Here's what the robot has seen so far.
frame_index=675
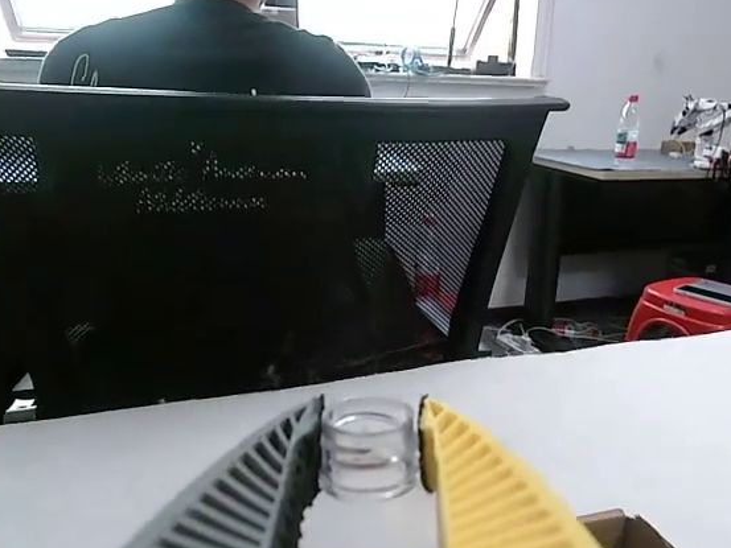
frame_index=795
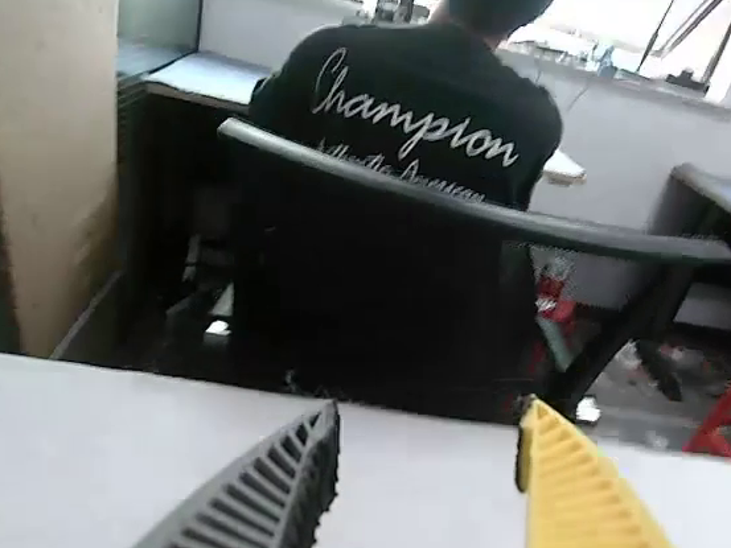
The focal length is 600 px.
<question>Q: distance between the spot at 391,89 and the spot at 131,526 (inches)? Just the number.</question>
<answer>22.9</answer>
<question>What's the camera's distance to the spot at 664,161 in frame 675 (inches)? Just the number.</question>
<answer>71.2</answer>
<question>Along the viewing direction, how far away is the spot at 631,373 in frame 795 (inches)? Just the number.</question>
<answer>79.6</answer>
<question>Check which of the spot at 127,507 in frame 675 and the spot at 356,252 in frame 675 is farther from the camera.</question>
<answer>spot at 356,252 in frame 675</answer>
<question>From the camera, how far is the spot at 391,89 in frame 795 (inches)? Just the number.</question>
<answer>30.1</answer>
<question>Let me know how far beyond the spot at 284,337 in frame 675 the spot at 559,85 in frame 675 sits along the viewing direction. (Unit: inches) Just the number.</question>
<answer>62.4</answer>
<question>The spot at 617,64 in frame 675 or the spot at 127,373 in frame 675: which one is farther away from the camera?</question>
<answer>spot at 617,64 in frame 675</answer>
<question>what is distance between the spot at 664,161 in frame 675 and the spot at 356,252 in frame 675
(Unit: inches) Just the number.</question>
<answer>63.0</answer>
